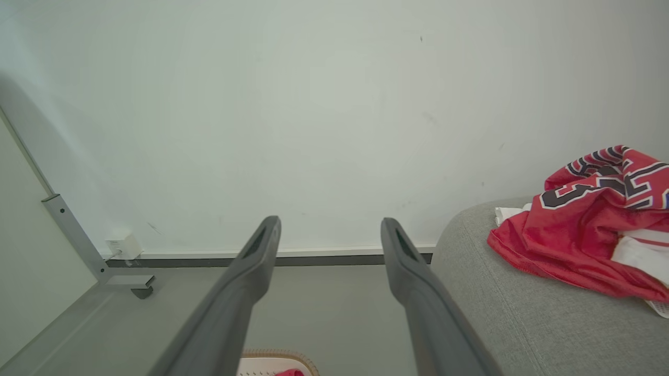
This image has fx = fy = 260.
For point (537, 303) versus point (61, 345), the deeper object is point (61, 345).
For point (570, 296) versus point (82, 39), the deeper object is point (82, 39).
For point (251, 61) versus point (56, 307), the deeper object is point (56, 307).
The z-distance from the camera to point (249, 134) is 65.7 centimetres.
distance from point (56, 307) to point (61, 345) is roughly 12.2 centimetres
The Euclidean distance from point (570, 296) to point (537, 303) measures 2.9 centimetres.
